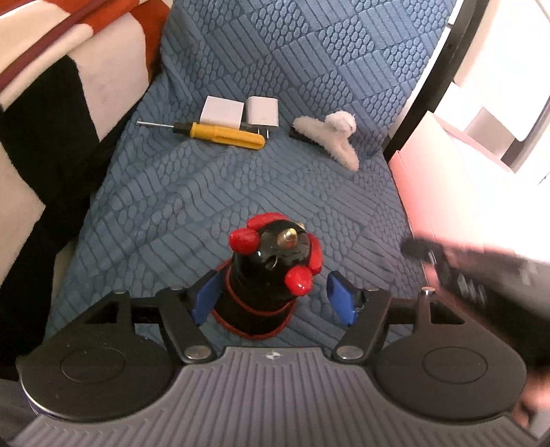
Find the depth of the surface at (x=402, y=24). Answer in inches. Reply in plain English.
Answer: Its depth is about 9.4 inches.
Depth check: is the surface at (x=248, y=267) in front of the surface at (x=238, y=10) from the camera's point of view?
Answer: Yes
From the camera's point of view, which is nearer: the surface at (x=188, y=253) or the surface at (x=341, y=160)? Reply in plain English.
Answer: The surface at (x=188, y=253) is closest.
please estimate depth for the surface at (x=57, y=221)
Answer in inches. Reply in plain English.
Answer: Roughly 6.5 inches.
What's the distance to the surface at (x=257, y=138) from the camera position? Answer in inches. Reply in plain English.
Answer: It's 12.3 inches away.
